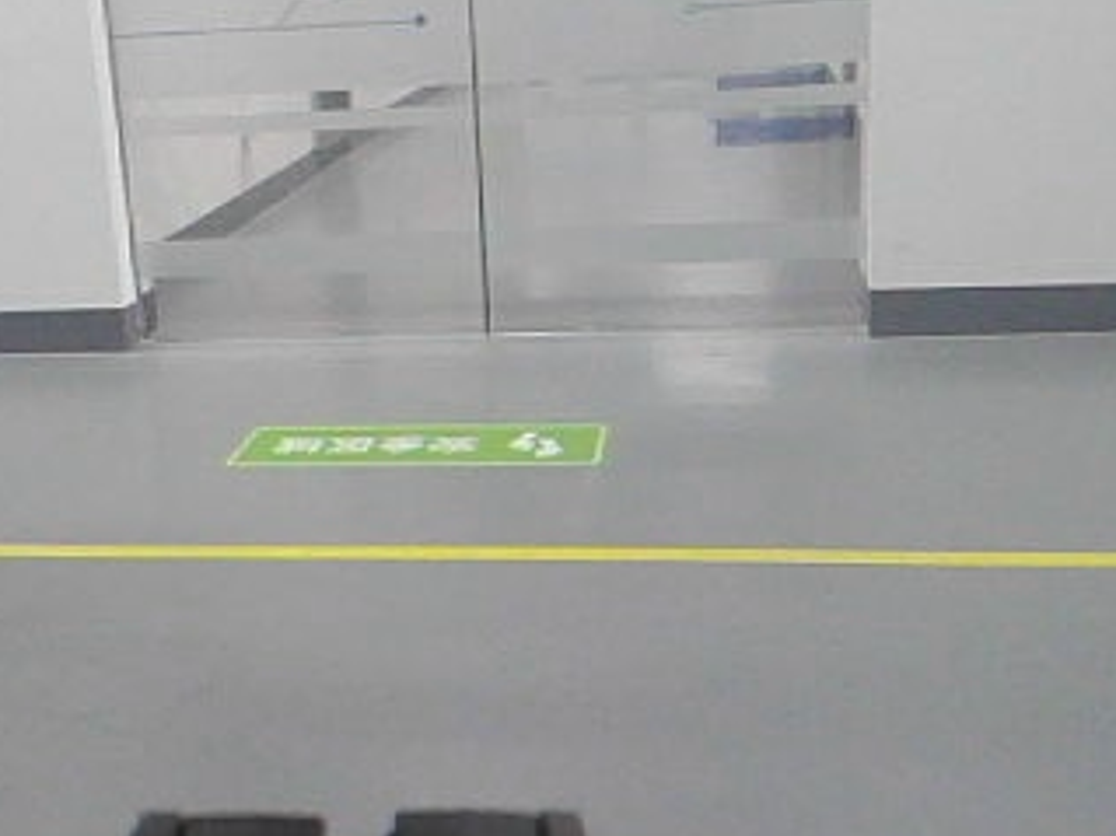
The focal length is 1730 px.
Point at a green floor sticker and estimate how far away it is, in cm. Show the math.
Position in the image: (362, 442)
Endpoints: (243, 444), (603, 444)
Size in pixels = 603 - 243 = 360 px
Actual size ≈ 71.5 cm
Depth = focal length · actual size / size in pixels = 1730 · 71.5 / 360 = 343.6 cm
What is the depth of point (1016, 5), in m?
3.764
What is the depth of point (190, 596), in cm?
269.8
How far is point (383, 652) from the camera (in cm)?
243.5
